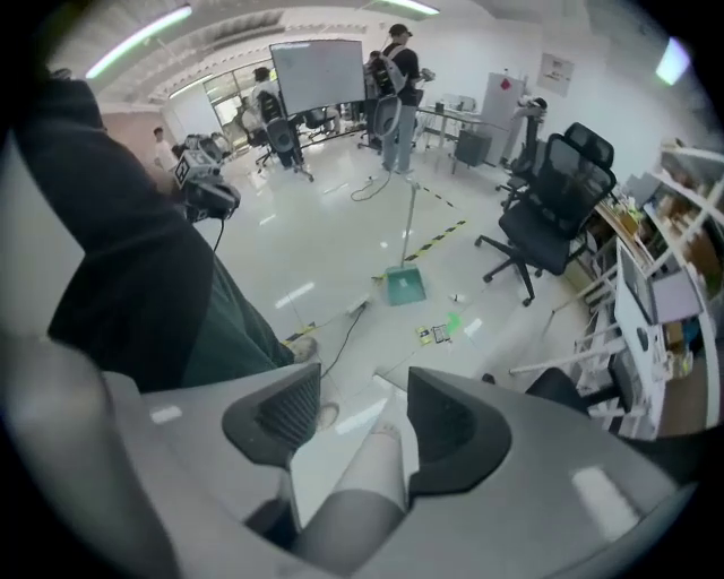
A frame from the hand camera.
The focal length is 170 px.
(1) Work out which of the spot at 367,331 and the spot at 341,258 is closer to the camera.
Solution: the spot at 367,331
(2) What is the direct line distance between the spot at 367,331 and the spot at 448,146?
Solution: approx. 13 ft
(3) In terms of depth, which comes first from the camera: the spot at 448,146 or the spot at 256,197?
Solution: the spot at 256,197
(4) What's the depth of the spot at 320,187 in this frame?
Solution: approx. 6 ft
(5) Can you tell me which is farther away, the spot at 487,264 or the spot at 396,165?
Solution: the spot at 396,165
